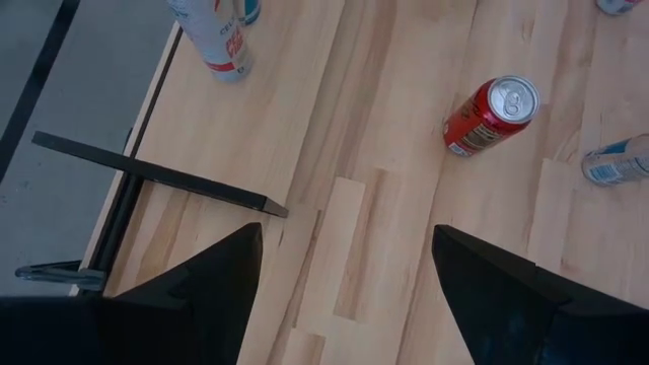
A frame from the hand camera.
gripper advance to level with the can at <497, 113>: 0.25 m
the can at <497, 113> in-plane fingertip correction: right 0.17 m; up 0.01 m
